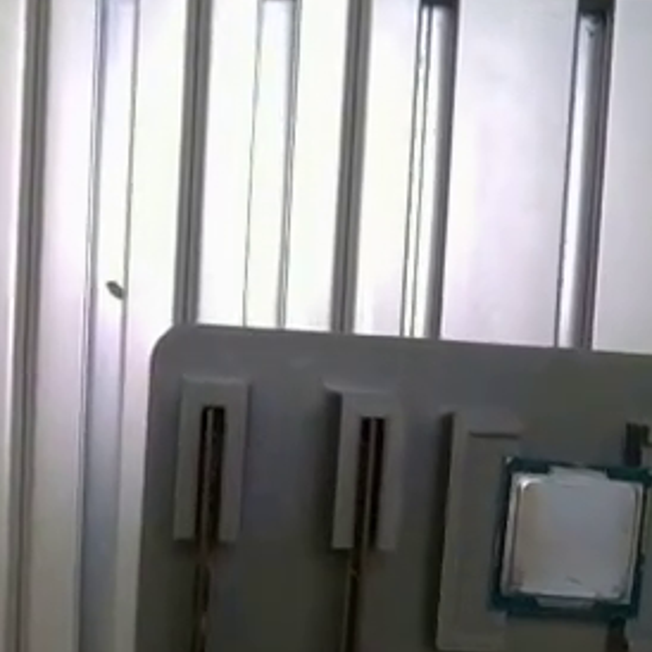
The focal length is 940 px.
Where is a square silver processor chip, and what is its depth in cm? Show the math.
Location: (572, 531)
Edges: (565, 610), (578, 468)
Apparent size = sqrt((578 - 565)^2 + (610 - 468)^2) = 143 px
Real size ≈ 3.4 cm
Depth = focal length * real size / apparent size = 940 * 3.4 / 143 = 22.3 cm
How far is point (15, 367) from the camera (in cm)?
23.6
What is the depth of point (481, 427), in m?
0.224
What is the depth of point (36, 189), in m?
0.233
